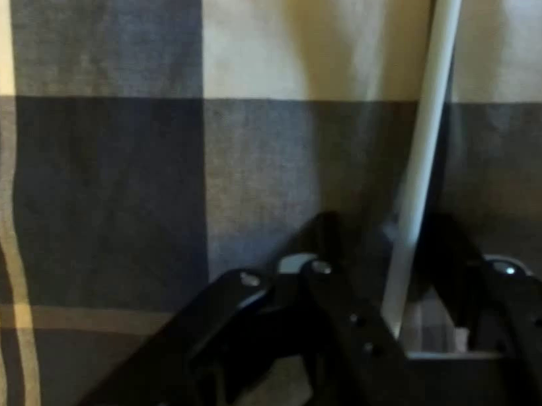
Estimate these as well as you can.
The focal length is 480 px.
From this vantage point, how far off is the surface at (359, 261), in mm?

158 millimetres

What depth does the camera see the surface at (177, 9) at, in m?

0.149 metres

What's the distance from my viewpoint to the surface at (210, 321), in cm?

10.4 centimetres

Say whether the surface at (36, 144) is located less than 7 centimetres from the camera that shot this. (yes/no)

no

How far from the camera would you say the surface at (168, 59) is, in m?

0.151 metres

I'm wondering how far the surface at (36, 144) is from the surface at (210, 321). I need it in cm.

9.2 centimetres

